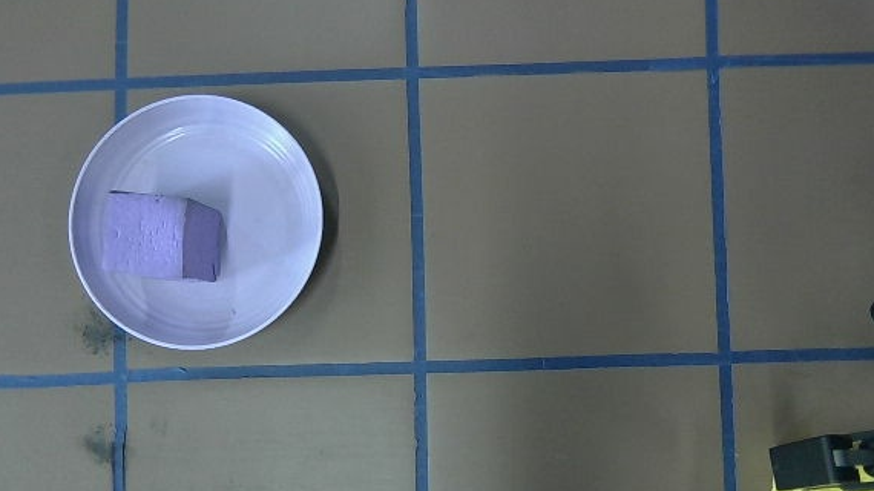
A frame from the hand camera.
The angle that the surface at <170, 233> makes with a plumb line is 86°.
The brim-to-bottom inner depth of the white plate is 2.3cm.
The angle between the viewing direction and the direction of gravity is 9°.
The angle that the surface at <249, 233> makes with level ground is 1°.
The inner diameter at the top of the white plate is 18.9cm.
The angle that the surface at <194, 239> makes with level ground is 85°.
